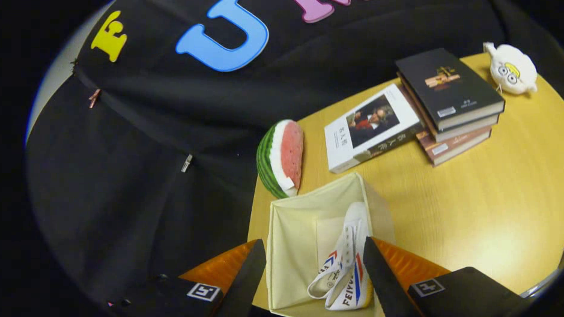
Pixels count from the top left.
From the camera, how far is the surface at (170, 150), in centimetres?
99.6
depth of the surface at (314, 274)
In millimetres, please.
395
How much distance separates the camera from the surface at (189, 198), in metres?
0.958
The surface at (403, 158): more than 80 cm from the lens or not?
No.
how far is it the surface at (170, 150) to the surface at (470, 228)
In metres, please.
1.274
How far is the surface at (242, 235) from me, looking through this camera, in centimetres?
103.9
